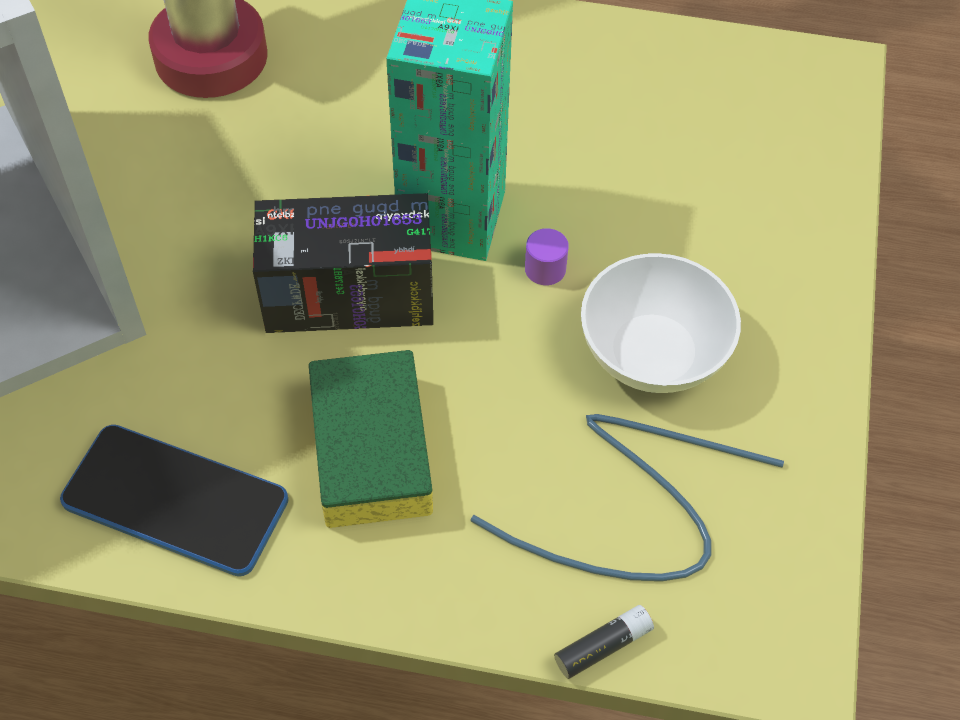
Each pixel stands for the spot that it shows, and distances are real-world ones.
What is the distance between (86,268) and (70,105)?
0.603ft

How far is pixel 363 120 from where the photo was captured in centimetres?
113.8

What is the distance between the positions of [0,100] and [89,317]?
9.96 inches

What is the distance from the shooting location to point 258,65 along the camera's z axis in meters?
1.150

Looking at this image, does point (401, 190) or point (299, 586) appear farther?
point (401, 190)

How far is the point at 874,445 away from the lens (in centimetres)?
168.9

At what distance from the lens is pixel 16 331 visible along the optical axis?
3.290 feet

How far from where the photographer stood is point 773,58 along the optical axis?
118.1 centimetres

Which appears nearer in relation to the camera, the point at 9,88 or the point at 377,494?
the point at 377,494

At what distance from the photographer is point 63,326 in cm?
100.5

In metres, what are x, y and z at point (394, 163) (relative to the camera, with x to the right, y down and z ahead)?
(-0.061, -0.140, 0.988)

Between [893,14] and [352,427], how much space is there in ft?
4.804

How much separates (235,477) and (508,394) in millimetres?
202

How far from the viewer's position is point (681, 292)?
1023mm

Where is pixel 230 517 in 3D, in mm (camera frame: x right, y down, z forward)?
(-168, 106, 934)

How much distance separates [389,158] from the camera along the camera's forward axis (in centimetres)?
111.6
